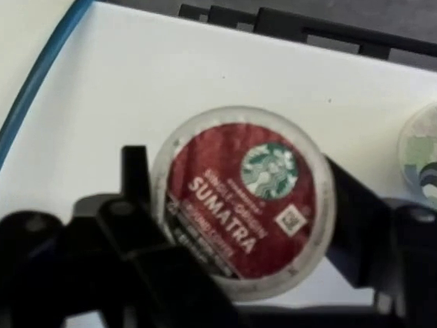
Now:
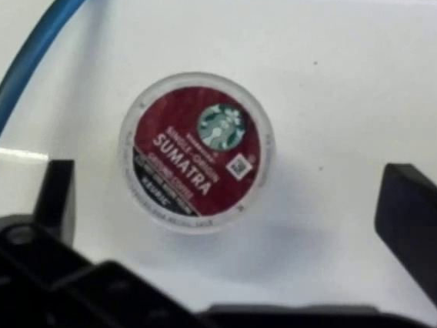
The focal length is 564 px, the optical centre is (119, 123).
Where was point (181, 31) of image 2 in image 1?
[139, 47]
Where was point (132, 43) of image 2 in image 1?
[104, 52]
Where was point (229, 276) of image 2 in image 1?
hidden
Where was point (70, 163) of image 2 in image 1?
moved
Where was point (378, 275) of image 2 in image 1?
hidden
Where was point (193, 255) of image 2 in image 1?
hidden
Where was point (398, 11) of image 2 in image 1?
[276, 51]
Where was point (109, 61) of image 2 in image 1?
[86, 62]
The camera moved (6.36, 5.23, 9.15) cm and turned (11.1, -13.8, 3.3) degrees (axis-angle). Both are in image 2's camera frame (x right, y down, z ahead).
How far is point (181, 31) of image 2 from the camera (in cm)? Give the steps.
In image 1: (139, 47)
Lens distortion: small
Corrected for the turn = (139, 47) rotated by (-11.1, 13.8, -3.3) degrees = (277, 151)
Disparity in y = 151 - 31 = 120 px
Pixels from centre = 151 - 123 = 28 px
Depth = (focal length * move down - pixels from centre * move ahead) / disparity = (564 * 5.23 - 28 * 9.15) / 120 = (2949.72 - 256.2) / 120 = 2693.52 / 120 = 22.4 cm
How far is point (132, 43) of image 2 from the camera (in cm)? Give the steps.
In image 1: (104, 52)
Lens distortion: small
Corrected for the turn = (104, 52) rotated by (-11.1, 13.8, -3.3) degrees = (241, 159)
Disparity in y = 159 - 43 = 116 px
Pixels from centre = 159 - 123 = 36 px
Depth = (focal length * move down - pixels from centre * move ahead) / disparity = (564 * 5.23 - 36 * 9.15) / 116 = (2949.72 - 329.4) / 116 = 2620.32 / 116 = 22.6 cm
